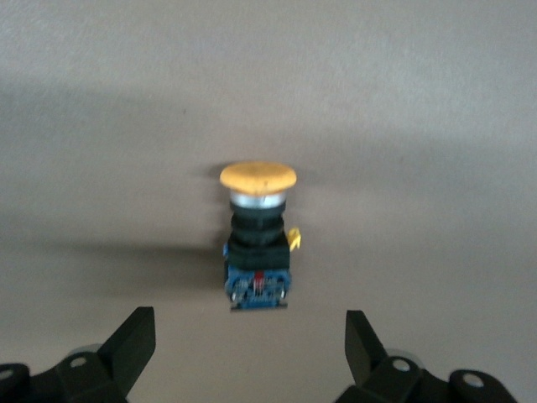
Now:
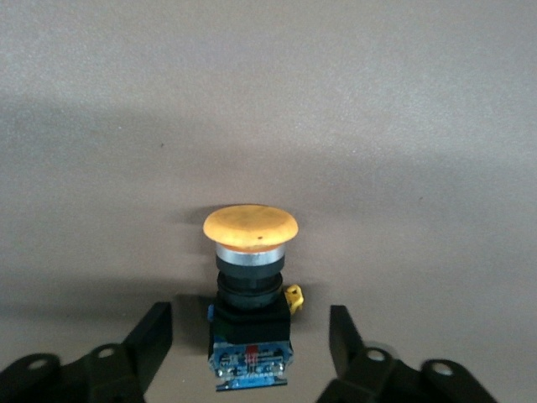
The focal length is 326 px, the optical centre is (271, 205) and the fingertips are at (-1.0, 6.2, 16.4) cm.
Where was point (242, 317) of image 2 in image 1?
[251, 250]
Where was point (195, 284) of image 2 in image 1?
[212, 228]
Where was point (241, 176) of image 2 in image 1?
[249, 138]
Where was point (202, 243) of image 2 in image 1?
[219, 194]
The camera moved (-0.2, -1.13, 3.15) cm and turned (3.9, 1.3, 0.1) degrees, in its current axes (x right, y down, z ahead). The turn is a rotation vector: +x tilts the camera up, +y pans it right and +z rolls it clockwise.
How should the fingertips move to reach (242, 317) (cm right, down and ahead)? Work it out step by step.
In image 1: (251, 250)
Lens distortion: small
With the camera's turn undone = (251, 250) rotated by (-3.9, -1.3, -0.1) degrees = (243, 273)
Shift in y = 273 - 317 = -44 px
Pixels from centre = 273 - 205 = 68 px
Depth = (focal length · move down - pixels from centre · move ahead) / shift = (326 · (-1.13) - 68 · 3.15) / (-44) = (-368.38 - 214.2) / (-44) = -582.58 / (-44) = 13.2 cm
Right of the camera = (x - centre x) · depth / focal length = (242 - 271) · 13.2 / 326 = -1.2 cm
Down from the camera = (y - centre y) · depth / focal length = (317 - 205) · 13.2 / 326 = 4.5 cm
From the fingertips = (right, down, depth) - fingertips = (-1.2, 4.5, 13.2) - (-1.0, 6.2, 16.4) = (-0.2, -1.7, -3.2) cm
Between the fingers? no
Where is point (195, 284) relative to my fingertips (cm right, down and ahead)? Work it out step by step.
In image 1: (212, 228)
Lens distortion: small
With the camera's turn undone = (212, 228) rotated by (-3.9, -1.3, -0.1) degrees = (204, 251)
Shift in y = 251 - 284 = -33 px
Pixels from centre = 251 - 205 = 46 px
Depth = (focal length · move down - pixels from centre · move ahead) / shift = (326 · (-1.13) - 46 · 3.15) / (-33) = (-368.38 - 144.9) / (-33) = -513.28 / (-33) = 15.6 cm
Right of the camera = (x - centre x) · depth / focal length = (195 - 271) · 15.6 / 326 = -3.6 cm
Down from the camera = (y - centre y) · depth / focal length = (284 - 205) · 15.6 / 326 = 3.8 cm
From the fingertips = (right, down, depth) - fingertips = (-3.6, 3.8, 15.6) - (-1.0, 6.2, 16.4) = (-2.6, -2.4, -0.8) cm
Between the fingers? no
